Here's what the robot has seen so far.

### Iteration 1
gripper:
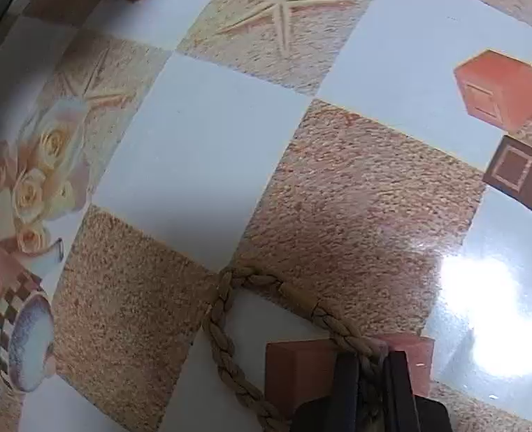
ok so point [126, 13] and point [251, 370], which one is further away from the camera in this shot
point [126, 13]

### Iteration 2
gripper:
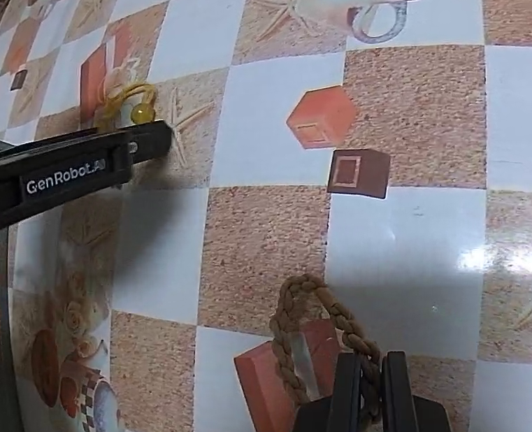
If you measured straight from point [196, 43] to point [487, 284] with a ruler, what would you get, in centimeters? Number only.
20.4
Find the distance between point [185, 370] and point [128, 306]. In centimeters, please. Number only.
5.1
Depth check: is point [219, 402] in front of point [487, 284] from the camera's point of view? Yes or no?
no

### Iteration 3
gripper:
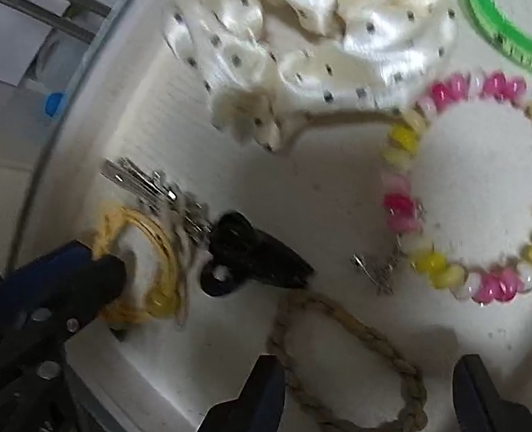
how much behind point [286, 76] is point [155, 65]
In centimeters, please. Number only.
6.4
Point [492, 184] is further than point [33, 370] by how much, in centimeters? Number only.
2.0

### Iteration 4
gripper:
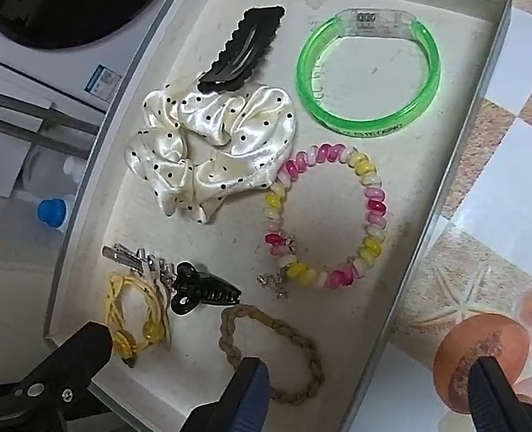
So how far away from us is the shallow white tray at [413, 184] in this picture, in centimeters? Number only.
20.5

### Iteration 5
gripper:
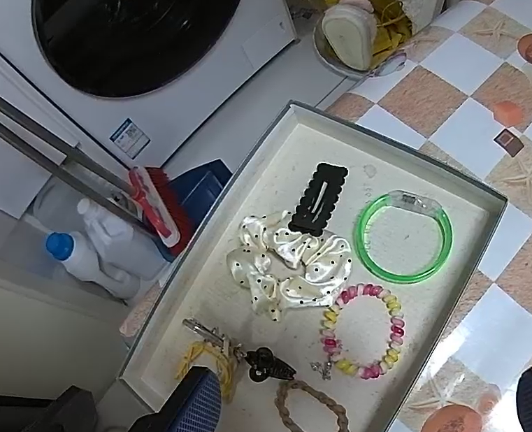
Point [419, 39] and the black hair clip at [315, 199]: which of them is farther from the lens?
point [419, 39]
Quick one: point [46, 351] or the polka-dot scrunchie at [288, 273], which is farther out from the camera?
point [46, 351]
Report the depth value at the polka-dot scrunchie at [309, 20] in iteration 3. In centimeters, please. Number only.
13.5
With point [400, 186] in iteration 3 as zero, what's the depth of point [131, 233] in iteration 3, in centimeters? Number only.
5.5
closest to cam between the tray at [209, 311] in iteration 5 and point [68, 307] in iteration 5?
tray at [209, 311] in iteration 5
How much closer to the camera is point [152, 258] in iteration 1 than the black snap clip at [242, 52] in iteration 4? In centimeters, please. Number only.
9.7
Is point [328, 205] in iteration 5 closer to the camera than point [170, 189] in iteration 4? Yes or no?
no
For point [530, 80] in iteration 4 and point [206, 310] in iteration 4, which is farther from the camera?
point [206, 310] in iteration 4
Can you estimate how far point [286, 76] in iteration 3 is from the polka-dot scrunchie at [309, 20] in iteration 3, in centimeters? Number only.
2.5
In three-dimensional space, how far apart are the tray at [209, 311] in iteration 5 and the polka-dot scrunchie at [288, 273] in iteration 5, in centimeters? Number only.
8.3
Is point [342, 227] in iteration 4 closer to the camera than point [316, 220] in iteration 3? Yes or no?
no
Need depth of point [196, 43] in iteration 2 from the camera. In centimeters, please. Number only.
24.0
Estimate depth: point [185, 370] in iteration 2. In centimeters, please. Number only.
20.2
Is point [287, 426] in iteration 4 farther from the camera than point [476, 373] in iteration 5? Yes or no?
no
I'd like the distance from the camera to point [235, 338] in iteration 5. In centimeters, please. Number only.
35.2
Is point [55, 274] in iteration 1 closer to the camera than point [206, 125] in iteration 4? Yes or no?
yes
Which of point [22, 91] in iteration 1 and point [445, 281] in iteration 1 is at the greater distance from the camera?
point [22, 91] in iteration 1
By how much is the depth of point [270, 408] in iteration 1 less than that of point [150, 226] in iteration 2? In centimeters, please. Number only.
10.1
